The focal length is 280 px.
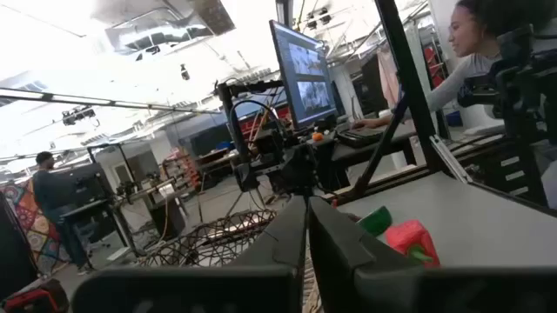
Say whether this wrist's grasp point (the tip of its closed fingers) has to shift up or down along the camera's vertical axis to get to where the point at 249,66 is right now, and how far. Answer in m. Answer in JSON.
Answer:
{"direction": "up", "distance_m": 1.539}

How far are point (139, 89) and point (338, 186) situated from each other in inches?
184.71

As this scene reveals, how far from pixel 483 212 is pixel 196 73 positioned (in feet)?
15.602

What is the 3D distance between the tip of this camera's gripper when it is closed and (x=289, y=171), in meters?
0.654

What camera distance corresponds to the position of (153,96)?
15.111 ft

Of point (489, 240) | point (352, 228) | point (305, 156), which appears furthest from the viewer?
point (305, 156)

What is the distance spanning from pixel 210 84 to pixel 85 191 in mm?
2376

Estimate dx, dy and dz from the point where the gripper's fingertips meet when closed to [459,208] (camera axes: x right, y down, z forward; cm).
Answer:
(26.7, 5.8, 32.6)

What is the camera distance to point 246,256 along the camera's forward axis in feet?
0.204

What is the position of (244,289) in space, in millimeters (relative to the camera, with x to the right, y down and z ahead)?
(-5, 17, 35)

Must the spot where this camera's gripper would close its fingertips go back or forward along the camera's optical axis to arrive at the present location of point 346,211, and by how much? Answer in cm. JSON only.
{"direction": "forward", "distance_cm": 46.4}

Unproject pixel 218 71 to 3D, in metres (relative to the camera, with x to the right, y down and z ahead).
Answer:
(-1.019, -1.434, 4.614)

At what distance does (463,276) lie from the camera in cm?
3.5

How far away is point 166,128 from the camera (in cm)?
467.7

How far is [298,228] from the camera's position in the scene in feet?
0.253

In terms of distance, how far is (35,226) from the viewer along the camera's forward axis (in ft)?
11.349

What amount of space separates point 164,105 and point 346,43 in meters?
3.124

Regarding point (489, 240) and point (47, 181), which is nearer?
point (489, 240)

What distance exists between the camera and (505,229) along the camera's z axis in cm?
35.6

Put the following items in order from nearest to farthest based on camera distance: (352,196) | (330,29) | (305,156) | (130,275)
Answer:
1. (130,275)
2. (352,196)
3. (305,156)
4. (330,29)

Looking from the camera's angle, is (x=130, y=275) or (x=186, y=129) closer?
(x=130, y=275)

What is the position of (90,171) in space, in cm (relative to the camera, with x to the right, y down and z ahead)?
(-252.7, 16.8, 371.5)

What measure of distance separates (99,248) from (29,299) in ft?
2.836

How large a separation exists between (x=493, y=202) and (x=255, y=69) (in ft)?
14.879

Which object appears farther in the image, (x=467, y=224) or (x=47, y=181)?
(x=47, y=181)

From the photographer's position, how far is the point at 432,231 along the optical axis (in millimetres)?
411

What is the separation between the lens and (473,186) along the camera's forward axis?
47.6 cm
